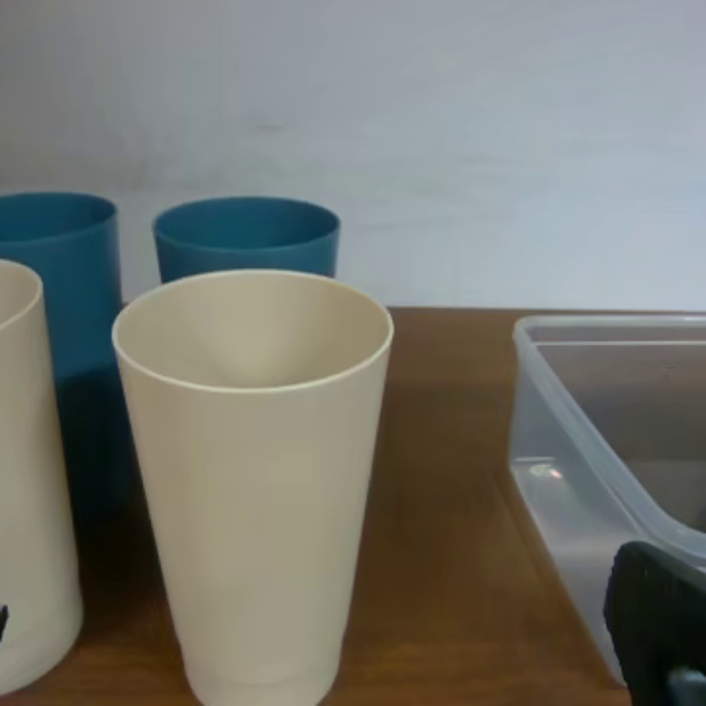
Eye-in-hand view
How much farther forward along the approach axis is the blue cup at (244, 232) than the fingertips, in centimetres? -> Roughly 26.7 centimeters.
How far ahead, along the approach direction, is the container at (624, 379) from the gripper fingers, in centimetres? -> Roughly 27.3 centimeters.
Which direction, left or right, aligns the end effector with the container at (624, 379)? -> Right, that's it.
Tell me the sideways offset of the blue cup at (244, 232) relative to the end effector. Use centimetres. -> Approximately 3.5 centimeters left.
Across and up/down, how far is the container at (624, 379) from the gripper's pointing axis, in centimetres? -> The gripper should go 19.3 centimeters right and 11.3 centimeters down.
